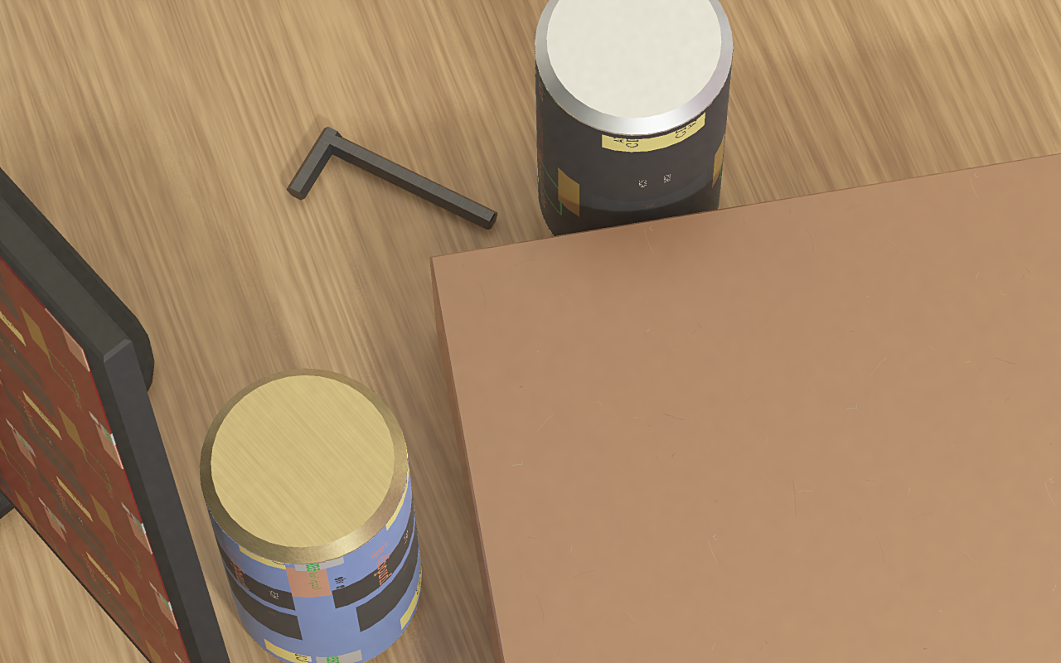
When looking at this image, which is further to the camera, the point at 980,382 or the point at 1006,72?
the point at 1006,72

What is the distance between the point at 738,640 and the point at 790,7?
275 millimetres

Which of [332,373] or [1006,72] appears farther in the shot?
[1006,72]

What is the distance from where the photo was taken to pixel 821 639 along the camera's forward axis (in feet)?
3.730

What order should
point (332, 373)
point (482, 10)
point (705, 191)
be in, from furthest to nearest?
point (482, 10) → point (705, 191) → point (332, 373)

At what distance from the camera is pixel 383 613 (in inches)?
45.83

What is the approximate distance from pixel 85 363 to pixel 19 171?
499 millimetres

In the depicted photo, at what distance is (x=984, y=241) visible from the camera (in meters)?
1.191

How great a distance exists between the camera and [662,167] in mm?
1175

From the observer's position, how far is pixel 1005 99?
128.2 cm

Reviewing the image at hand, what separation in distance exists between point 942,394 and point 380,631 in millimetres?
205

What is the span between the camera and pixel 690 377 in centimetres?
117.3

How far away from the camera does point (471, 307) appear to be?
3.883ft

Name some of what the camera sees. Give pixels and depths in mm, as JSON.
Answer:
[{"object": "can", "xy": [630, 110], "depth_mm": 1147}]

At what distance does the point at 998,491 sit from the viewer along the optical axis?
1.156 meters

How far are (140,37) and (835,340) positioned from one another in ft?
0.975

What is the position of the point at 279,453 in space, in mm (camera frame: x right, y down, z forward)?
(-79, 39, 1102)

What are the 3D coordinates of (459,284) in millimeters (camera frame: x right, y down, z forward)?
(-24, -16, 1187)
